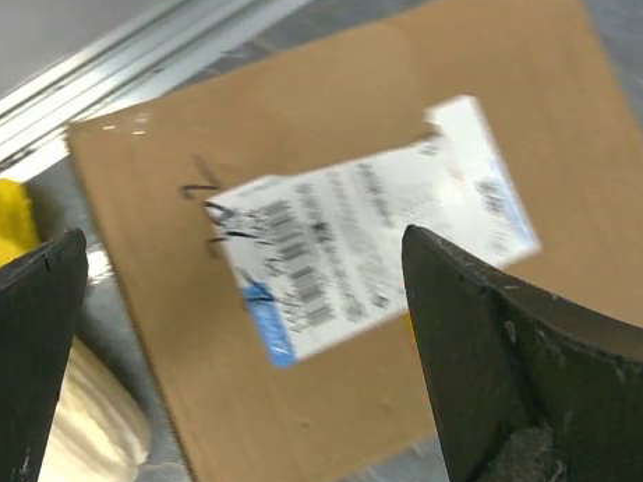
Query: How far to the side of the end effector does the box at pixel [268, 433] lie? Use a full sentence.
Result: With respect to the gripper tips, the lateral displacement of the box is 0.009 meters right.
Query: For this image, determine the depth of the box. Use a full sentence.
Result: The depth of the box is 0.220 meters.
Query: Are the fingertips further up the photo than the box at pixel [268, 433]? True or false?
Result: True.
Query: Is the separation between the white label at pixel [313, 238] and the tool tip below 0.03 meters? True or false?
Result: False.
